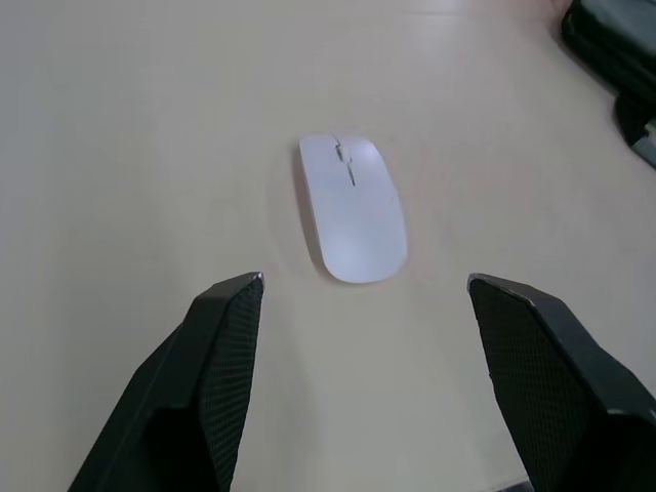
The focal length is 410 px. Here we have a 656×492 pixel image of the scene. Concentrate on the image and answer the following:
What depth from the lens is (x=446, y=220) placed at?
0.27 m

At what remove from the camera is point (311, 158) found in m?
0.27

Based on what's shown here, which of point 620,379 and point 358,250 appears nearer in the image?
point 620,379

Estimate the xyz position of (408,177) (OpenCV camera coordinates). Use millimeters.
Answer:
(58, -49, 287)

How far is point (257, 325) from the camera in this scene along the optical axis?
93 millimetres

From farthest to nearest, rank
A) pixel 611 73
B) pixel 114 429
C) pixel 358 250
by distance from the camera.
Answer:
pixel 611 73 → pixel 358 250 → pixel 114 429

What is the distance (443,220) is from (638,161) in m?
0.22

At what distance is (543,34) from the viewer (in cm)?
43.7

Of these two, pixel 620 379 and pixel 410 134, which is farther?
pixel 410 134

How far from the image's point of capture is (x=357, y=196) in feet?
0.85

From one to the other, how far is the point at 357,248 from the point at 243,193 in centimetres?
7.9

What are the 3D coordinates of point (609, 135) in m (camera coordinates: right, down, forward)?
(0.260, -0.103, 0.364)

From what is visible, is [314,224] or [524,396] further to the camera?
[314,224]

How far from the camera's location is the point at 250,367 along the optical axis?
0.08 metres

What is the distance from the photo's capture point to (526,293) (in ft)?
0.25

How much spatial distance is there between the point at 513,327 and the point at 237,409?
0.179 ft

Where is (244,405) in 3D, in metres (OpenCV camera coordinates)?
(-0.016, 0.031, 0.078)

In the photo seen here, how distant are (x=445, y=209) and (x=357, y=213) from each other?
0.225 feet

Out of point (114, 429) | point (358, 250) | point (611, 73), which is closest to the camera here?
point (114, 429)

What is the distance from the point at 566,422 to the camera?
0.199ft

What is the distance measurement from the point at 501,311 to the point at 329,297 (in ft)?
0.49

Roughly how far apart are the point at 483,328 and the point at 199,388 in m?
0.07

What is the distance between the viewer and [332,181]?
0.26 metres
